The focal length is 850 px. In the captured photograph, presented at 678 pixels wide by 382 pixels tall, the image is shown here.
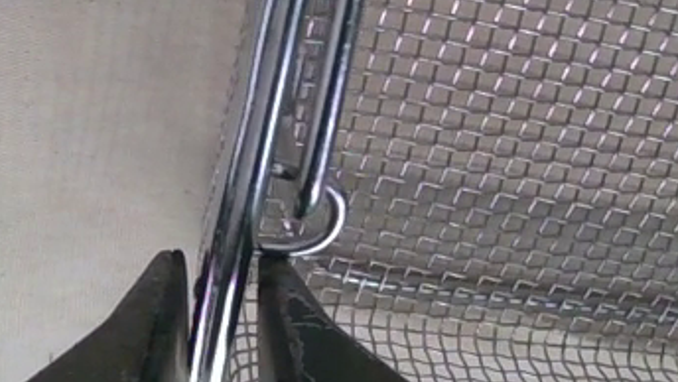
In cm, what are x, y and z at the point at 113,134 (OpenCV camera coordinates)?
(-5.2, -1.3, 19.0)

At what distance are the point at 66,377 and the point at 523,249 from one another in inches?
6.27

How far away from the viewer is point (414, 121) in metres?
0.203

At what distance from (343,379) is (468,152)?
0.416 ft

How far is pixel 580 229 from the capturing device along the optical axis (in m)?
0.228

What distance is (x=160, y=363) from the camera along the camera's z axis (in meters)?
0.093

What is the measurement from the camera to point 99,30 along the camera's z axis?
17.8cm

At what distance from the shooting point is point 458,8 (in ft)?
0.626

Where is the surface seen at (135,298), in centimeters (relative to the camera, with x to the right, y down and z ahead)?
(-2.9, 1.5, 11.8)

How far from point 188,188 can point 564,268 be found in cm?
10.2

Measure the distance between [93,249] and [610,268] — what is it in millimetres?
135

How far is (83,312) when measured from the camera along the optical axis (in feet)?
0.700

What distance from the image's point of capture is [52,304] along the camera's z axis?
21.0 centimetres

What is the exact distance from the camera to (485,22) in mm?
194

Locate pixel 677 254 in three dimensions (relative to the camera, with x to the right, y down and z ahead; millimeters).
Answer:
(88, 17, 237)

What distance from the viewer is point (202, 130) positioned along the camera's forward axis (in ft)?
0.637

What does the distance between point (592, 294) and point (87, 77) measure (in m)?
0.145
